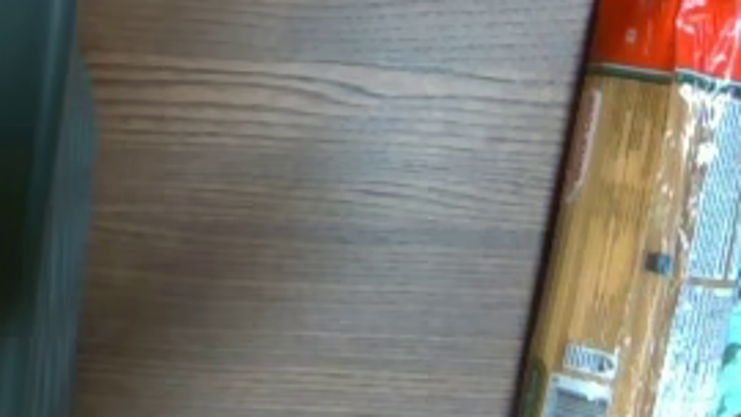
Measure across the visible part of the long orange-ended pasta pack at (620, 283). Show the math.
Real size ≈ 7.6 cm
Opposite edges: (549, 270), (730, 303)
Apparent size = √((730 - 549)² + (303 - 270)²) = 184 px
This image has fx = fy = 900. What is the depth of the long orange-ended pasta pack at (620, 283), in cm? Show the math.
Distance from the camera = focal length × real size / apparent size = 900 × 7.6 / 184 = 37.2 cm
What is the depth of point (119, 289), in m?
0.392
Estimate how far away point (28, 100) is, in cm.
13.1
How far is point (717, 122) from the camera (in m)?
0.366
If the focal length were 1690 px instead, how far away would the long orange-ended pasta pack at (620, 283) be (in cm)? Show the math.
Distance from the camera = focal length × real size / apparent size = 1690 × 7.6 / 184 = 69.8 cm
